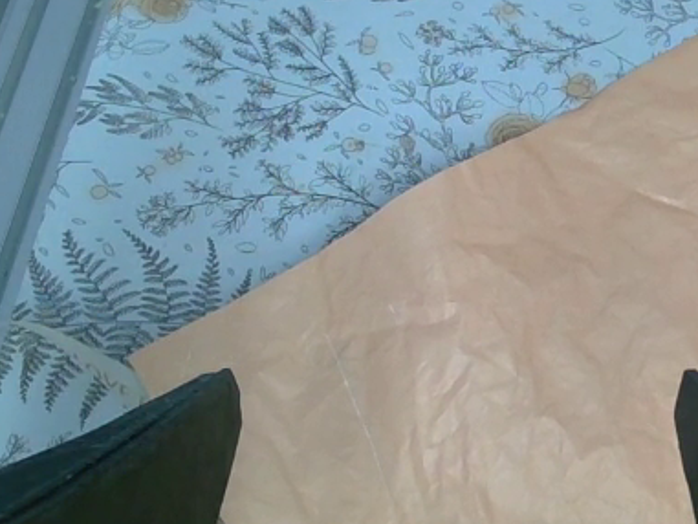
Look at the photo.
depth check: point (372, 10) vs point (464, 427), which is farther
point (372, 10)
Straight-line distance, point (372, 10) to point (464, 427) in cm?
approx. 25.3 centimetres
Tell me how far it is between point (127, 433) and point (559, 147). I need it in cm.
approx. 37.0 centimetres
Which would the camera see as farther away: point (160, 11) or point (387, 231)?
point (160, 11)
